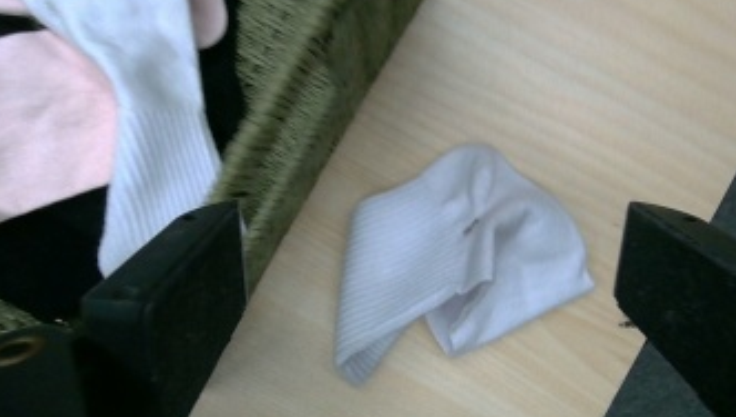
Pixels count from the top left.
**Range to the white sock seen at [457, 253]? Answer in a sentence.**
The depth of the white sock seen at [457, 253] is 21.9 cm.

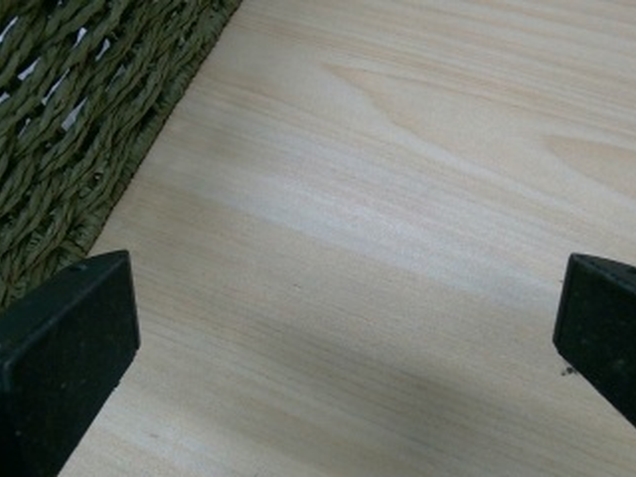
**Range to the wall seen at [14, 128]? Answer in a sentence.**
The depth of the wall seen at [14, 128] is 10.5 cm.

